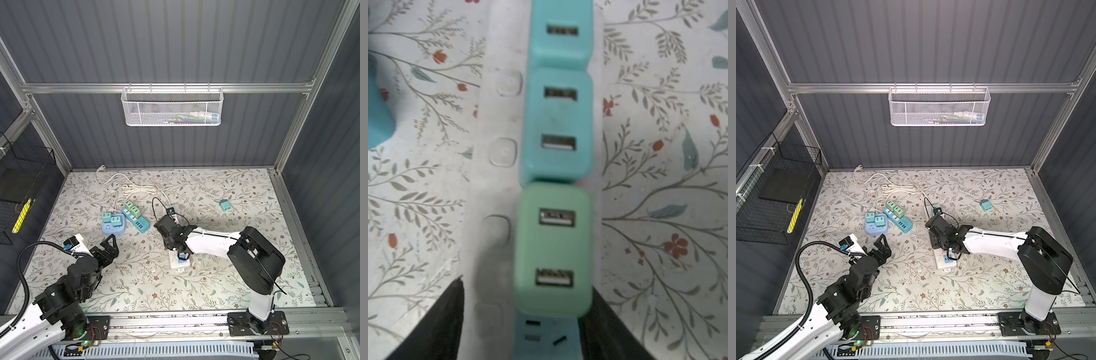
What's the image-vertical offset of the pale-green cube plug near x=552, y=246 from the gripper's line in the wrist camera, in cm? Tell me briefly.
3.8 centimetres up.
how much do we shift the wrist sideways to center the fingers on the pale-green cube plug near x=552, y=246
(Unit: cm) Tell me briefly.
Close to 1.1 centimetres right.
